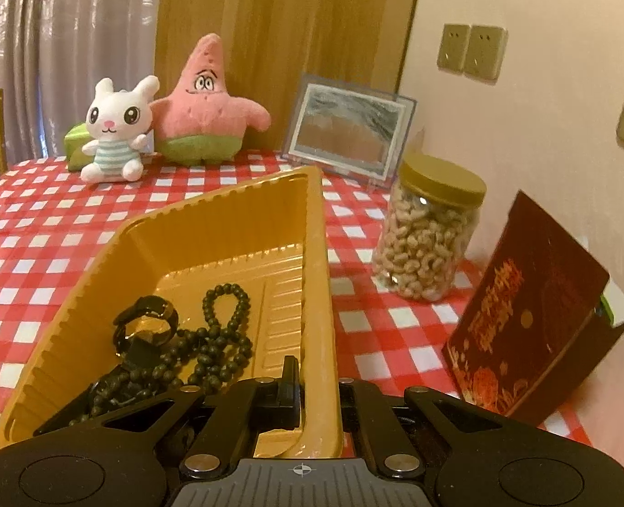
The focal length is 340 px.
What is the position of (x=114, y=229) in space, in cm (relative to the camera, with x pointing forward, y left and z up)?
(39.0, 25.7, 3.6)

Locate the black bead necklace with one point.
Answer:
(215, 335)

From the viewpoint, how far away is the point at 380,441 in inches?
2.39

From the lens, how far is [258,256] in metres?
0.287

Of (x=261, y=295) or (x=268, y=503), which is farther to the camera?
(x=261, y=295)

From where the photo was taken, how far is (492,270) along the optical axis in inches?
9.26

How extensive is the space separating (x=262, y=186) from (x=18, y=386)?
23.0cm

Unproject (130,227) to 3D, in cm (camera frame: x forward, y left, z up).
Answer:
(27.3, 16.1, 2.5)

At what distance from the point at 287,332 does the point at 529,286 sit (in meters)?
0.161

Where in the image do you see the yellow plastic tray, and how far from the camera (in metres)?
(317,287), 0.138 metres

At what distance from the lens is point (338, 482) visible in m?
0.048

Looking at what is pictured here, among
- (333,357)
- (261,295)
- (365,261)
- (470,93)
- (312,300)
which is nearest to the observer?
(333,357)

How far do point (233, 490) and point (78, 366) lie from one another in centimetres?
19.5

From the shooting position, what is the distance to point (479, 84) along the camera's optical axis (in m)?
0.416

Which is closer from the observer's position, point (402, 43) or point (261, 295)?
point (261, 295)

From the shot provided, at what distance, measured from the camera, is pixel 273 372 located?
0.600ft

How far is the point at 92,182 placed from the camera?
47.3cm

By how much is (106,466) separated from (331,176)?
59.8 cm

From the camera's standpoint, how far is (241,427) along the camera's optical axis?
6.7cm
